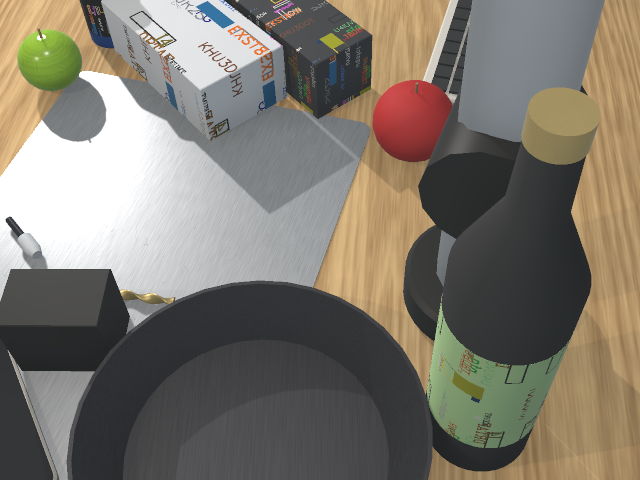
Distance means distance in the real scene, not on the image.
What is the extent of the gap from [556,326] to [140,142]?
47.7 centimetres

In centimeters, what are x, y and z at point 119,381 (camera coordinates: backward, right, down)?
(-56.7, -14.3, 10.1)

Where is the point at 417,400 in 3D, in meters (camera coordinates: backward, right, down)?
(-0.539, 0.066, 0.109)

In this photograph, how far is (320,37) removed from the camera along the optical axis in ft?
2.424

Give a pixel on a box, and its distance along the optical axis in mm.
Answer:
[200, 58], 730 mm

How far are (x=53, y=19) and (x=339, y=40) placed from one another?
1.151ft

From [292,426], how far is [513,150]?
254 mm

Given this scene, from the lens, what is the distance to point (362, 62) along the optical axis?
2.481 ft

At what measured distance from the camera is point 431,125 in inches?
26.85

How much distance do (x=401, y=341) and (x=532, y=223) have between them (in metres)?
0.261

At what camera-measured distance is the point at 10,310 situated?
56.4 centimetres

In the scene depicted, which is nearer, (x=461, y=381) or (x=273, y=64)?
(x=461, y=381)

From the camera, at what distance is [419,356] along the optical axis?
23.91 inches

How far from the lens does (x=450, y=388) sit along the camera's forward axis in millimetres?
484

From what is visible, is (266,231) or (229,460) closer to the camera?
(229,460)

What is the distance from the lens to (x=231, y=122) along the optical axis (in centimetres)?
75.7

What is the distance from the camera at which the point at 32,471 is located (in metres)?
0.550

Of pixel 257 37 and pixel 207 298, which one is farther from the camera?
pixel 257 37
